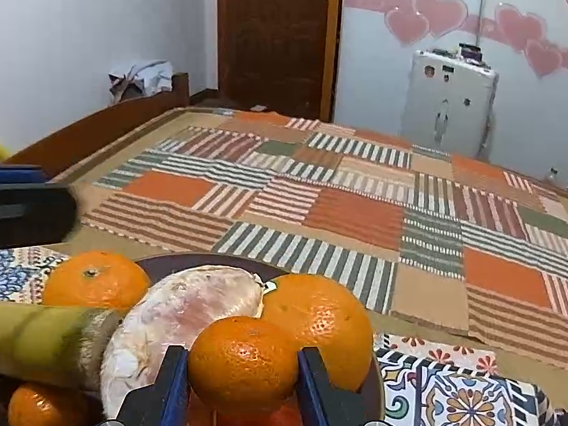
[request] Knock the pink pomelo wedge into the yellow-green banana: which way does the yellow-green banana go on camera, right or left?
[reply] Left.
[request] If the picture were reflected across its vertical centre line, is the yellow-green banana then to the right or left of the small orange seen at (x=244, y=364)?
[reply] Right.
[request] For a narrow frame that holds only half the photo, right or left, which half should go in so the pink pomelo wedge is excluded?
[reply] Right.
